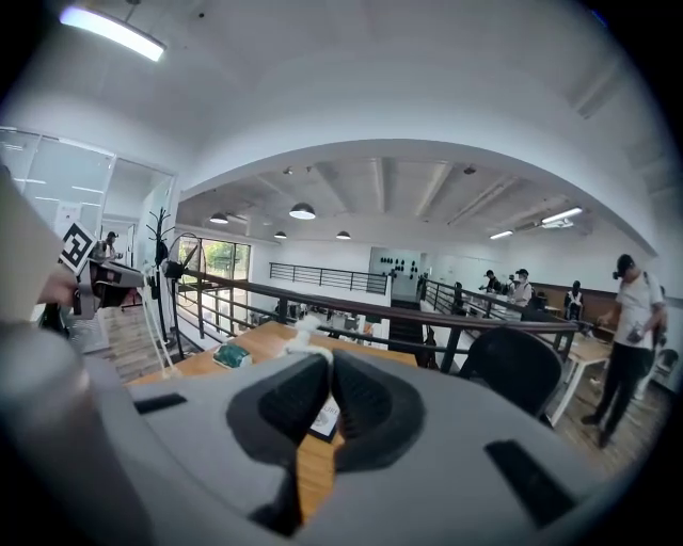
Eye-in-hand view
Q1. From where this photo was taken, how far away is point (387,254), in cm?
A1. 643.4 cm

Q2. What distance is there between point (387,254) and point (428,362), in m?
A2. 4.286 m

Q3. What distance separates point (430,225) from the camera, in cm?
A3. 537.6 cm

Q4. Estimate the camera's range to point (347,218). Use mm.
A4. 6224 mm

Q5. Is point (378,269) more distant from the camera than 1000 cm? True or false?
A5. False

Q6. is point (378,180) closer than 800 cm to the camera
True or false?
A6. True

